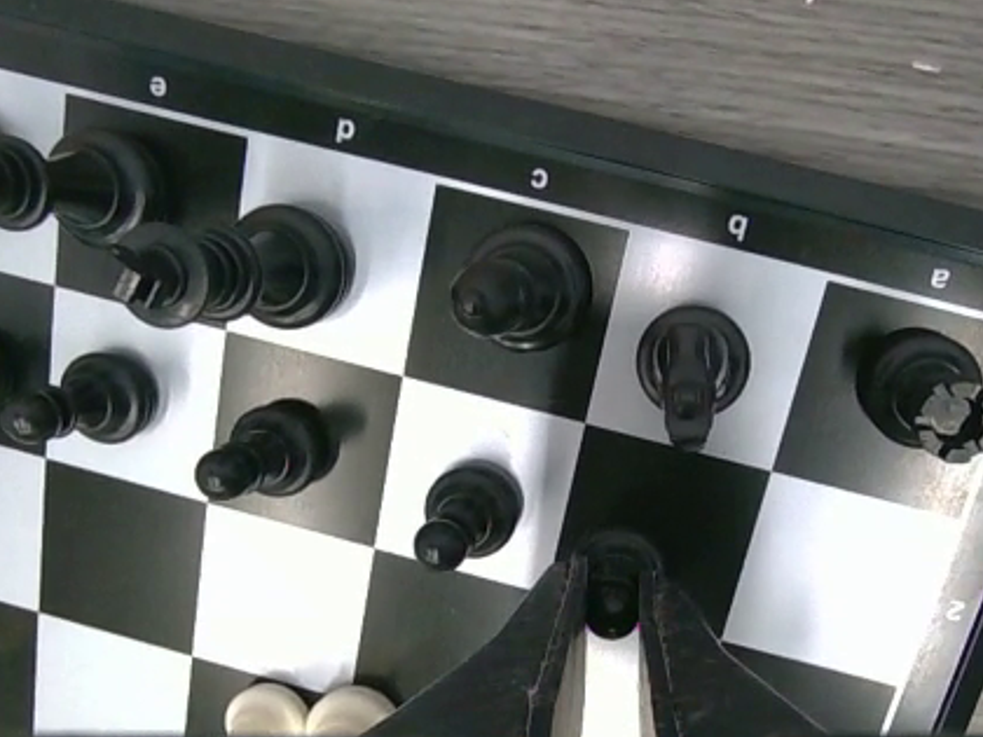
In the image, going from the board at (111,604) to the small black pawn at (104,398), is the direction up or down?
up
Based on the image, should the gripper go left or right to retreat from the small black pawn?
right
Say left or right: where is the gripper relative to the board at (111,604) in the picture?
right
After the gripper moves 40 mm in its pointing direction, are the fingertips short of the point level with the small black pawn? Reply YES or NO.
NO
